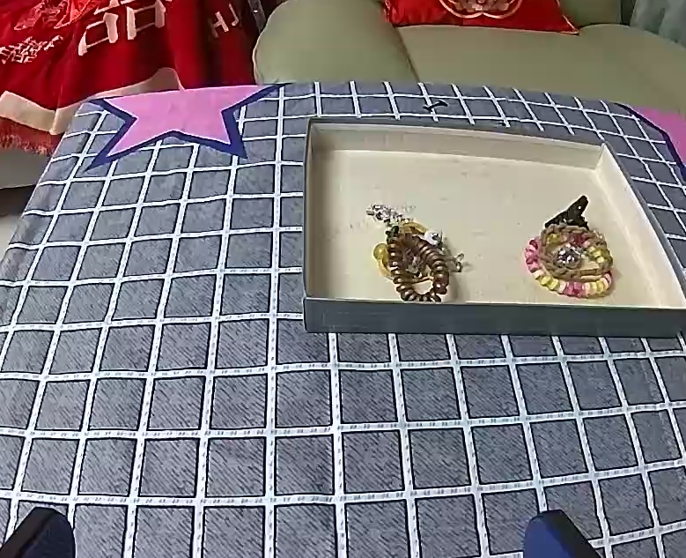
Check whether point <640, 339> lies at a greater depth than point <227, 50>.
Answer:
No
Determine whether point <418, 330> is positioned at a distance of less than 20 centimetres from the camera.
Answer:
No
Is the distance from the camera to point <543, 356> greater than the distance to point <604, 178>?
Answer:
No
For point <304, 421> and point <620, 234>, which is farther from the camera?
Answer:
point <620, 234>
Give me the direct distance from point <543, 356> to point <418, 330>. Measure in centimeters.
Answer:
8.9
